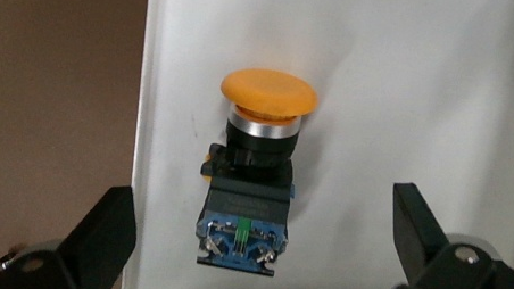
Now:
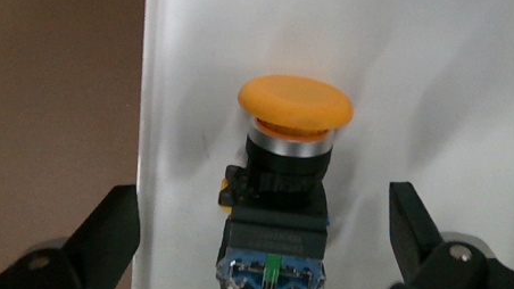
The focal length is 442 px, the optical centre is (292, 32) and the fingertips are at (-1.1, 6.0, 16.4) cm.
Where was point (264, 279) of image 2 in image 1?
[236, 238]
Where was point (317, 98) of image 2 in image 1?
[289, 89]
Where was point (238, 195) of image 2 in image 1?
[218, 167]
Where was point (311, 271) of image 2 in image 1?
[275, 234]
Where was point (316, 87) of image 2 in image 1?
[288, 80]
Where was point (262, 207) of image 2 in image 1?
[237, 178]
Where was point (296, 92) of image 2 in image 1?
[270, 84]
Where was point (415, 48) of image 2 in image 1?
[377, 51]
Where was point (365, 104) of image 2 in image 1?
[331, 96]
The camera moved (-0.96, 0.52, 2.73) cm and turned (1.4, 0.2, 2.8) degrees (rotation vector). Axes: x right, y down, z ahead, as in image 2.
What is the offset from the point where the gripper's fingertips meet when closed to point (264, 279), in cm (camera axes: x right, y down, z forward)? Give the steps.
In image 1: (236, 238)
Lens distortion: small
Without the rotation = (236, 238) rotated by (-1.4, -0.2, -2.8) degrees = (244, 254)
Disparity in y = 254 - 279 = -25 px
Pixels from centre = 254 - 32 = 222 px
Depth = (focal length · move down - pixels from centre · move ahead) / disparity = (442 · 0.52 - 222 · 2.73) / (-25) = (229.84 - 606.06) / (-25) = -376.22 / (-25) = 15.0 cm
Right of the camera = (x - centre x) · depth / focal length = (264 - 292) · 15.0 / 442 = -1.0 cm
Down from the camera = (y - centre y) · depth / focal length = (279 - 32) · 15.0 / 442 = 8.4 cm
From the fingertips = (right, down, depth) - fingertips = (-1.0, 8.4, 15.0) - (-1.1, 6.0, 16.4) = (0.1, 2.4, -1.4) cm
Between the fingers? no
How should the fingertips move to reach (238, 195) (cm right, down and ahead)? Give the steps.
In image 1: (218, 167)
Lens distortion: small
Without the rotation = (218, 167) rotated by (-1.4, -0.2, -2.8) degrees = (223, 183)
Disparity in x = 223 - 238 = -15 px
Pixels from centre = 223 - 292 = -69 px
Depth = (focal length · move right - pixels from centre · move ahead) / disparity = (442 · (-0.96) - (-69) · 2.73) / (-15) = (-424.32 - (-188.37)) / (-15) = -235.95 / (-15) = 15.7 cm
Right of the camera = (x - centre x) · depth / focal length = (238 - 292) · 15.7 / 442 = -1.9 cm
Down from the camera = (y - centre y) · depth / focal length = (195 - 32) · 15.7 / 442 = 5.8 cm
From the fingertips = (right, down, depth) - fingertips = (-1.9, 5.8, 15.7) - (-1.1, 6.0, 16.4) = (-0.8, -0.2, -0.7) cm
Between the fingers? yes
